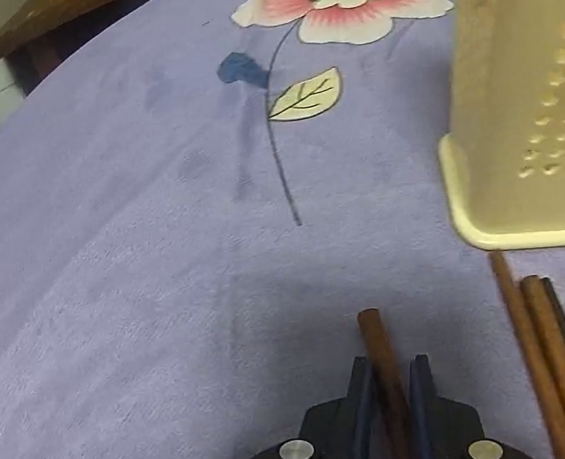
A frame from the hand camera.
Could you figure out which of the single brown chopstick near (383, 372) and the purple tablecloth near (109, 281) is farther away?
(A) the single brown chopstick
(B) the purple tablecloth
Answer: B
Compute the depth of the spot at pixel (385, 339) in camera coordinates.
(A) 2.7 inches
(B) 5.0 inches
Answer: B
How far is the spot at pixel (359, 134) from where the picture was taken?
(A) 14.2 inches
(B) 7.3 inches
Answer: B
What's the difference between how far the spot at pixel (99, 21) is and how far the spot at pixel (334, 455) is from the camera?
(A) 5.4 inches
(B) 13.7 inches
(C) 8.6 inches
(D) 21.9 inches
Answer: D
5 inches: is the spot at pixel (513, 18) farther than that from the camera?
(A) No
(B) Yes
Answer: A
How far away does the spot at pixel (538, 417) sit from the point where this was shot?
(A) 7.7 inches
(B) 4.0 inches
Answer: B
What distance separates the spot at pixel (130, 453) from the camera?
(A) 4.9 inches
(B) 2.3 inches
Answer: A
